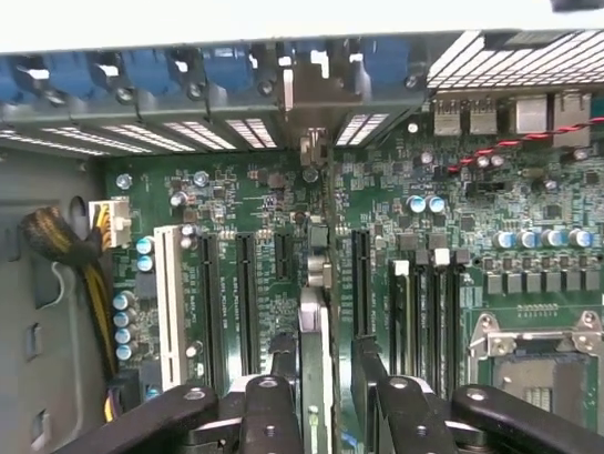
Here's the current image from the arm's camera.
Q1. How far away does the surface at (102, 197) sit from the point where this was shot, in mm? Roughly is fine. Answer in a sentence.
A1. The camera is 237mm from the surface at (102, 197).

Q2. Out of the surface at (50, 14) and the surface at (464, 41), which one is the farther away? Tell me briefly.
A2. Farther: the surface at (464, 41)

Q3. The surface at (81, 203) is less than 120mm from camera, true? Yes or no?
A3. No

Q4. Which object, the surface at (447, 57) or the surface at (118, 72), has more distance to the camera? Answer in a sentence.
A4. The farther one is the surface at (447, 57).

